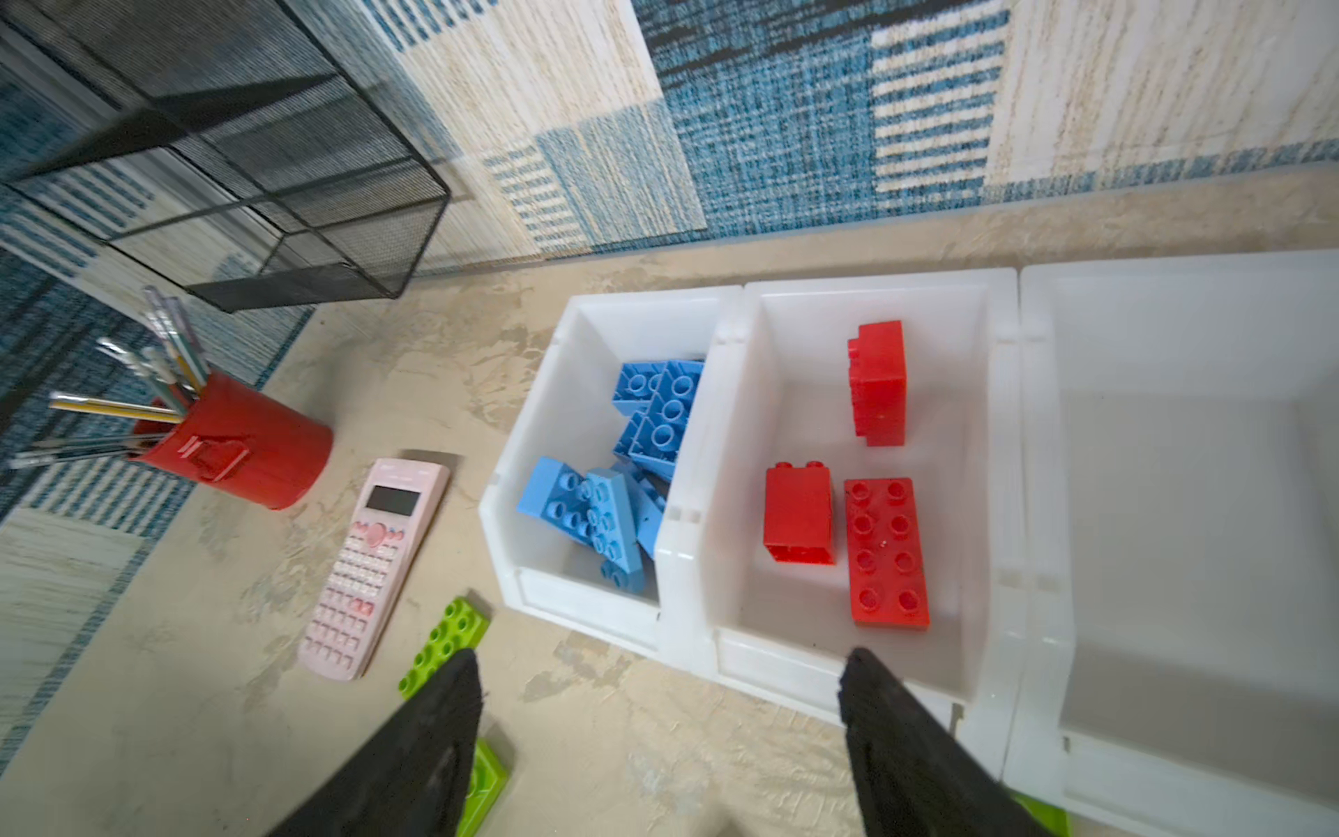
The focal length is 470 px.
> Do you know how wide the red block at (x=890, y=600) is, in millimetres? Format: JSON
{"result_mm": 32}
> Which sits in front relative to the camera, the red lego at (x=876, y=353) or the green brick at (x=462, y=626)? Format: JSON
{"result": "red lego"}
